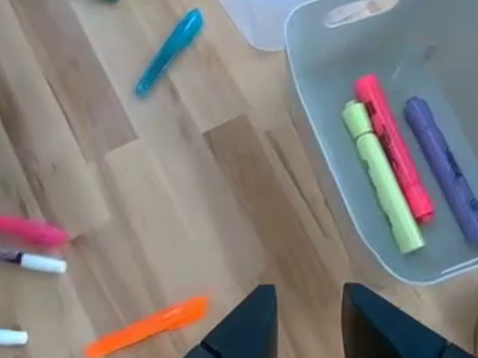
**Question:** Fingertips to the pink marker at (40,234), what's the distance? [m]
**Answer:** 0.277m in a straight line.

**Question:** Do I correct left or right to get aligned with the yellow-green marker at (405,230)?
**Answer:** The answer is right.

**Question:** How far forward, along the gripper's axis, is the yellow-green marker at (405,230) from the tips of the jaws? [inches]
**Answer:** Still 8.3in.

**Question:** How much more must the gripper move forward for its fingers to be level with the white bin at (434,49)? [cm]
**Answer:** Around 29.1cm forward.

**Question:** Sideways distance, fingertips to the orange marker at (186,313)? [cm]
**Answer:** Something like 6.7cm left.

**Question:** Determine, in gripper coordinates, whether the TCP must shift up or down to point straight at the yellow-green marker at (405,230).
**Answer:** Move down.

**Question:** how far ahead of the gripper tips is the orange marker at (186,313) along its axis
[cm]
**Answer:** 18.2cm ahead.

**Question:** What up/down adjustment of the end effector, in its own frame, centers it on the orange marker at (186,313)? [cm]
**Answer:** Move the gripper 11.4cm down.

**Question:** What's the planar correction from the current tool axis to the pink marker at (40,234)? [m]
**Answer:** The gripper should go 0.172m left and 0.066m down.

